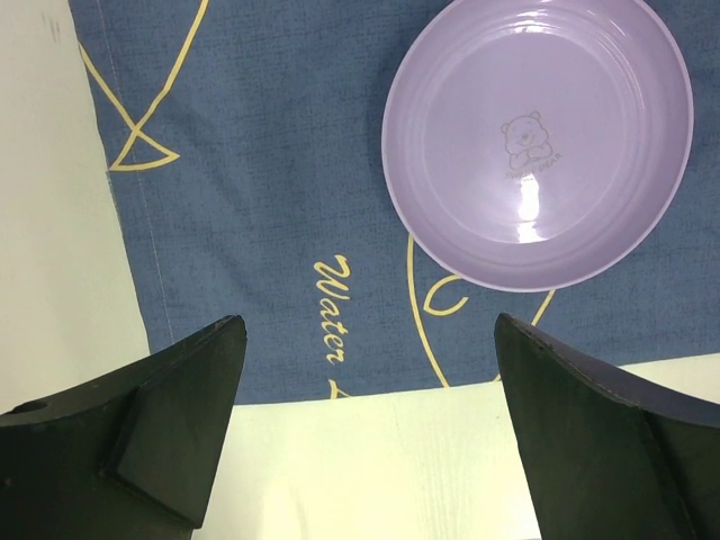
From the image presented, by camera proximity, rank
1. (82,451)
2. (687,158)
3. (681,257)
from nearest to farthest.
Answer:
(82,451) < (687,158) < (681,257)

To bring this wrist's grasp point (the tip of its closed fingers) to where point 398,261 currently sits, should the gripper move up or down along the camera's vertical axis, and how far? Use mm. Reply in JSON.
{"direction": "up", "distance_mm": 26}

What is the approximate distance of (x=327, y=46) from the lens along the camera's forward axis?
0.944ft

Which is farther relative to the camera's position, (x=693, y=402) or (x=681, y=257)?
(x=681, y=257)

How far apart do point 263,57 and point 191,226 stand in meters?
0.127

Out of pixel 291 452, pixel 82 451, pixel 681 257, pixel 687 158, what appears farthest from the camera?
pixel 291 452

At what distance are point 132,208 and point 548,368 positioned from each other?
1.000 ft

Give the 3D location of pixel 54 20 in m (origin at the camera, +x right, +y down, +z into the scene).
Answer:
(-0.204, -0.164, 0.285)

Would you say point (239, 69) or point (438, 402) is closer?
point (239, 69)

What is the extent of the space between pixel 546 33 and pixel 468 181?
0.106 m

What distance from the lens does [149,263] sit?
1.059ft

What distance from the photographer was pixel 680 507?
6.3cm

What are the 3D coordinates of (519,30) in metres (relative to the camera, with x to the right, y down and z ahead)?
(0.099, -0.155, 0.282)

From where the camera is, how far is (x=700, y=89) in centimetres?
29.4

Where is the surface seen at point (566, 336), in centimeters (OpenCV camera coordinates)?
(15.5, 5.1, 33.8)

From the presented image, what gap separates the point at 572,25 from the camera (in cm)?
27.9

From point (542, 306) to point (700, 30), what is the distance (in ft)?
0.683

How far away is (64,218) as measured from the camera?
0.317m

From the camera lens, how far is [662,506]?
0.065 m

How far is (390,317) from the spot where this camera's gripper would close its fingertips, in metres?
0.188

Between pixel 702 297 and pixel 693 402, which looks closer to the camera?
pixel 693 402

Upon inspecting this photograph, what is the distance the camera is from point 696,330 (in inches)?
13.25

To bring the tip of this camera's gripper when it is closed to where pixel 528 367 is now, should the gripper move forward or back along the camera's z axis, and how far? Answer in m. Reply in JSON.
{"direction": "back", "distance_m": 0.032}

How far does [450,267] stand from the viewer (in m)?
0.298

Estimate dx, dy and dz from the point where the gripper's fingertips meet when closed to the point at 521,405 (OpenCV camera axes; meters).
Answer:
(0.043, 0.019, -0.026)

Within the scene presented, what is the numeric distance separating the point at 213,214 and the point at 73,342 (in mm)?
155

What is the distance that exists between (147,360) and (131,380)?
0.014 meters
